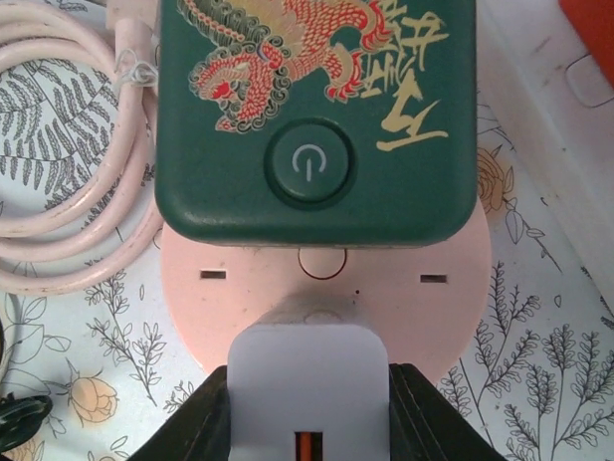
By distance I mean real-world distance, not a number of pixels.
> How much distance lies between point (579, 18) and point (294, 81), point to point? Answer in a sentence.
The segment joining point (579, 18) and point (294, 81) has a length of 10.3 cm.
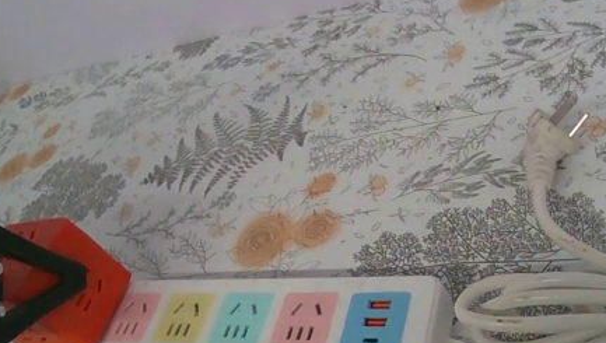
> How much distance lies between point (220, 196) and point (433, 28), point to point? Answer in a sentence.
The segment joining point (220, 196) and point (433, 28) has a length of 21.7 cm.
